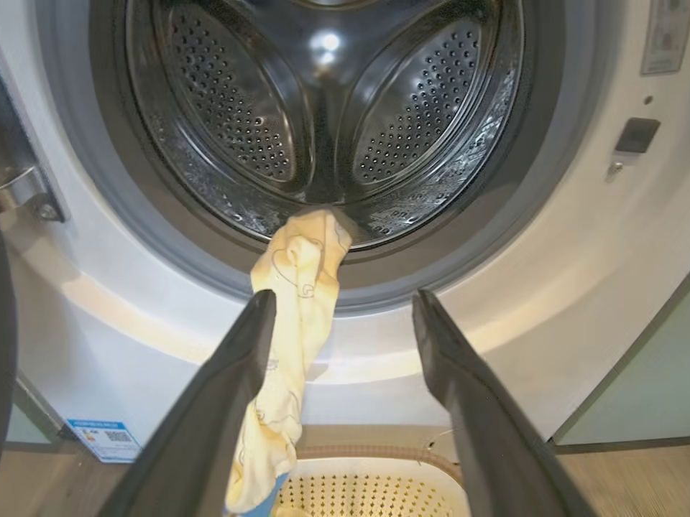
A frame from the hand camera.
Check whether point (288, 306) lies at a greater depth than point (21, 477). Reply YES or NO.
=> NO.
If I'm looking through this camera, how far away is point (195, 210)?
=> Close to 31.7 cm.
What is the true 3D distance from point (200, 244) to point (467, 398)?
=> My estimate is 25.5 cm.
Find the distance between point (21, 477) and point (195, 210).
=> That's roughly 49.0 cm.
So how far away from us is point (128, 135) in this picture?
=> The depth is 24.1 cm.
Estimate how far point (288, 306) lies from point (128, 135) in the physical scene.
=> Approximately 17.0 cm.
